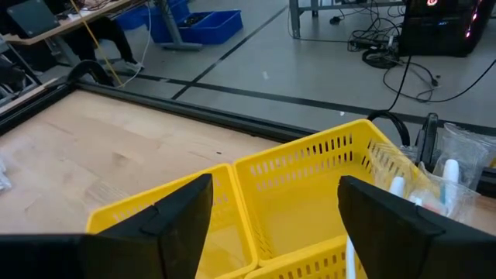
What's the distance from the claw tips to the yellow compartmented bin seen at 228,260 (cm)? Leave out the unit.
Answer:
17.6
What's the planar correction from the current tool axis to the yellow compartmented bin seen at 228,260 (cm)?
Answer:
3.2 to the left and 14.5 down
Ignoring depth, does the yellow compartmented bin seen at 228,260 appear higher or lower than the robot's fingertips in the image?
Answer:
lower
